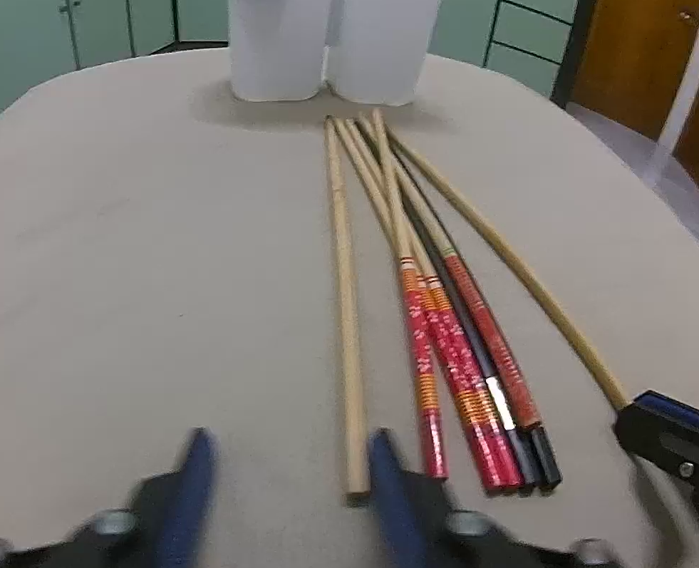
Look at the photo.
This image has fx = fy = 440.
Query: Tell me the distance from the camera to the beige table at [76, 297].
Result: 0.144 m.
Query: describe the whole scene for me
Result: Several chopstick-like sticks lie on a beige table, some plain wood, some with red patterned ends and some dark. Two white containers stand behind them, with green cabinets and a brown wooden panel in the background. Dark gripper parts with blue pads show at the bottom and right edges.
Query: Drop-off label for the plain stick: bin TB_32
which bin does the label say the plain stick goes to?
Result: The label says it goes to bin TB_32.
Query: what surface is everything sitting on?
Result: A beige tabletop
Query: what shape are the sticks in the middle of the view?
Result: They are long, thin and straight, like rods.
